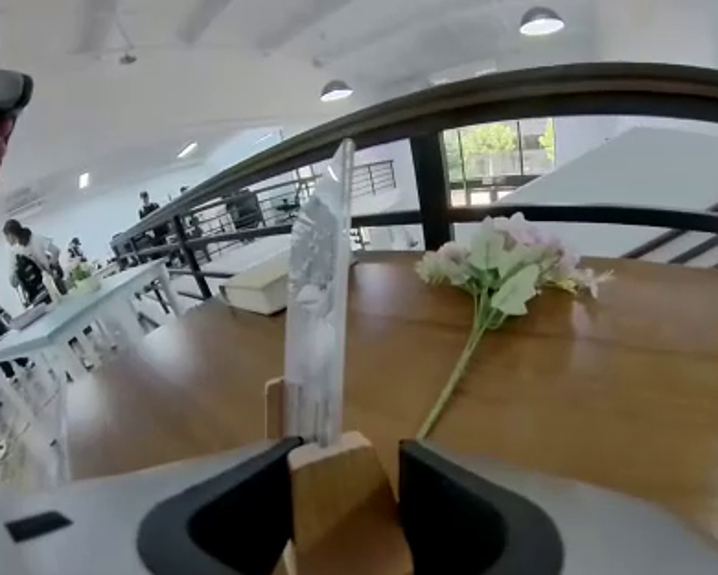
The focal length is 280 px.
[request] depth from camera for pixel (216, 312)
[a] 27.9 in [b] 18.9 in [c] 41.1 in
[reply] [b]
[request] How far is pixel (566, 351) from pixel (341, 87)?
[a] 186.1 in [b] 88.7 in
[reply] [a]
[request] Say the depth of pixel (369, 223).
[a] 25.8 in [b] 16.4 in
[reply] [a]
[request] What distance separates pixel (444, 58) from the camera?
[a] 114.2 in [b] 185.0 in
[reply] [b]
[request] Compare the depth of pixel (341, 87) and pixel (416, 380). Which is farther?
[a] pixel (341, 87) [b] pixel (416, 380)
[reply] [a]
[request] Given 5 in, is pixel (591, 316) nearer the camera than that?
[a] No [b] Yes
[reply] [a]
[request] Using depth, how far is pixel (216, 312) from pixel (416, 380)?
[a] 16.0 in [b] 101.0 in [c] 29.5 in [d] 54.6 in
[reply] [a]
